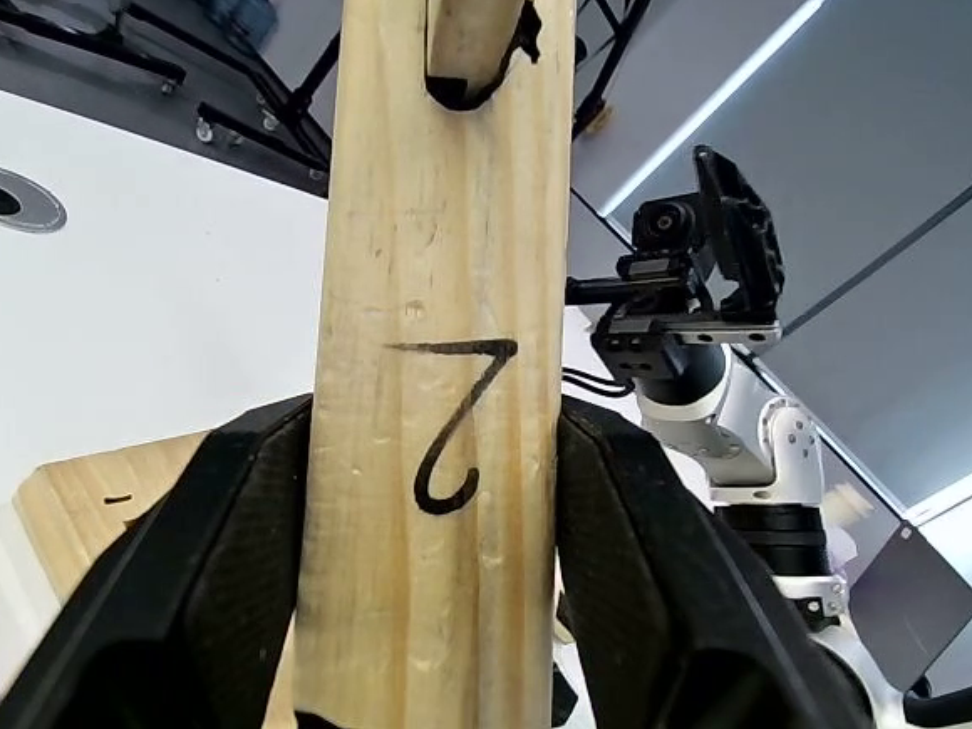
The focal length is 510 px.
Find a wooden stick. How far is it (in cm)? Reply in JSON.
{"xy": [423, 617], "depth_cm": 7.6}
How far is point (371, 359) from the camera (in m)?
0.080
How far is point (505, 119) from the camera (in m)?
0.081
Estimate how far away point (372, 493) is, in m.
0.077
